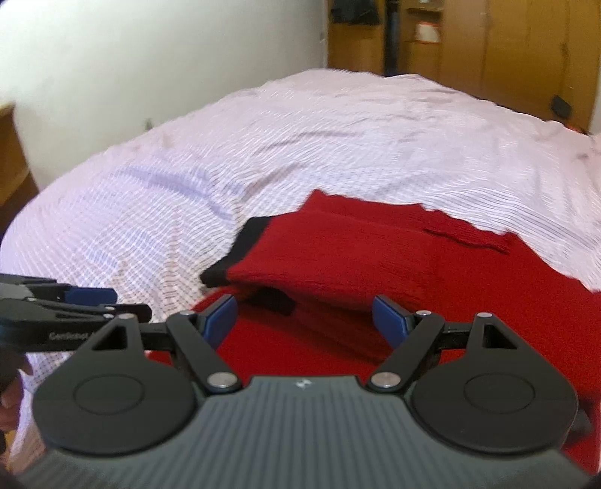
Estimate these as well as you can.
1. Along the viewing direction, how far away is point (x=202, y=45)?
~153.9 centimeters
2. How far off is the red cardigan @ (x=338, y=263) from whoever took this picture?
~23.0 centimeters
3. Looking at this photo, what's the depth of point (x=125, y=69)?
~115.7 centimeters
